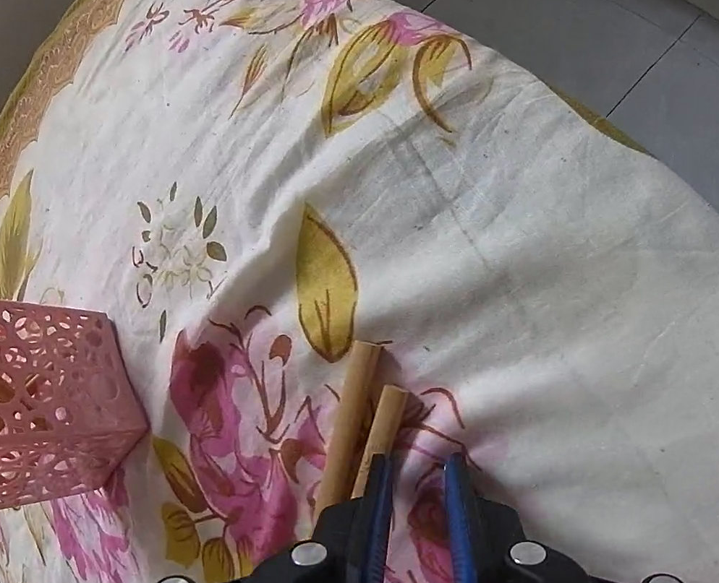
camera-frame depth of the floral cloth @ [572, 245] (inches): 4
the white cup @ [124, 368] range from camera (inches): No white cup in this image
